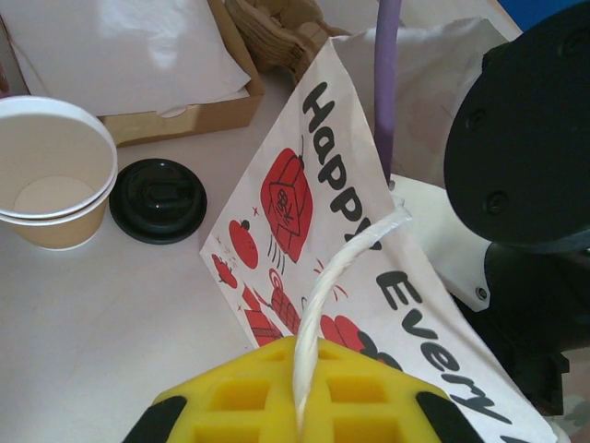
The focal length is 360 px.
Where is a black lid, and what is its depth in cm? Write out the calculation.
Location: (159, 198)
Endpoints: (143, 241), (174, 162)
Size in the image = sqrt((174 - 143)^2 + (241 - 162)^2) = 85 px
Actual size: about 8.3 cm
Distance from the camera = focal length * actual size / size in the image = 360 * 8.3 / 85 = 35.2 cm
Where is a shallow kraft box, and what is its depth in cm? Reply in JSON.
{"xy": [130, 129], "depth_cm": 33.6}
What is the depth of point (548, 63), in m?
0.084
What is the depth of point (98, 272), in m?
0.307
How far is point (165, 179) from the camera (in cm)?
34.5
